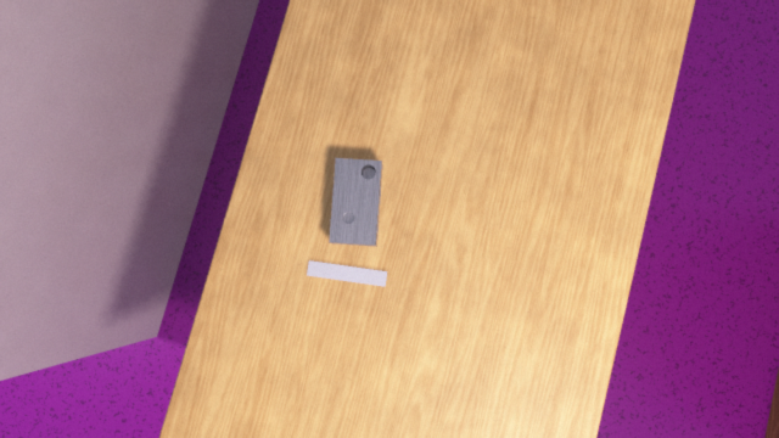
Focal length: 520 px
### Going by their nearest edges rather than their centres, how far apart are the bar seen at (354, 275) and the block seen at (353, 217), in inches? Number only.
1

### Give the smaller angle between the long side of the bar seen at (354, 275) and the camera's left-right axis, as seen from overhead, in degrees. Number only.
8

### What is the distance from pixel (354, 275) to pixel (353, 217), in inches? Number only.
3

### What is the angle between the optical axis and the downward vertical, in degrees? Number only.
6

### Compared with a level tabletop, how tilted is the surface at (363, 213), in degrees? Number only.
0

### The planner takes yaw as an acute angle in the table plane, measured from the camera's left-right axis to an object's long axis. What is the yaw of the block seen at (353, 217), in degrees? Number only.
86

